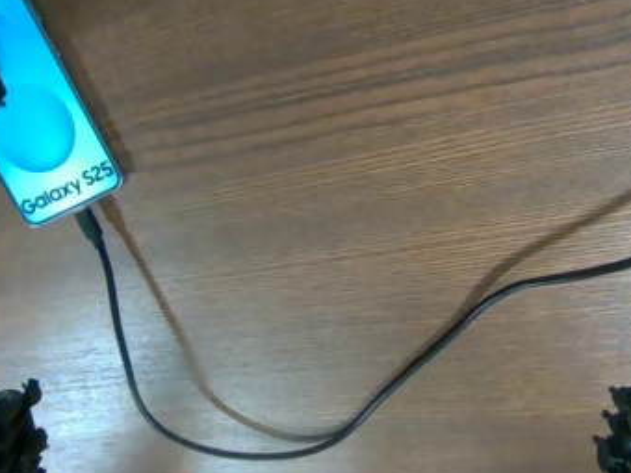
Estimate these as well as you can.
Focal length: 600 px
What's the straight distance from the spot at 429,447 over to the spot at 75,316? (in millimeters) No need to be exact. Digits only.

244

What's the range from the camera to the spot at 429,447? (in millimeters) No need to be exact. Digits only.

362

what is distance of the spot at 219,221 to the camera
(in millimeters) No need to be exact. Digits only.

347

how far away is the spot at 219,221 from the spot at 587,357
(in millimeters) No need to be exact. Digits only.

211

Seen from the camera, which is farther off, the spot at 587,357 or the spot at 476,15?

spot at 587,357

Does the spot at 75,316 or the spot at 450,208 sit farther from the camera?

spot at 75,316

